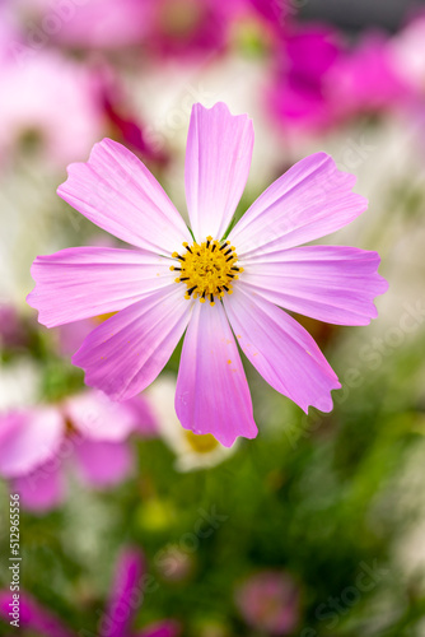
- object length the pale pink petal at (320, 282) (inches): 1
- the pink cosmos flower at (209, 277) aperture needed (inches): 3
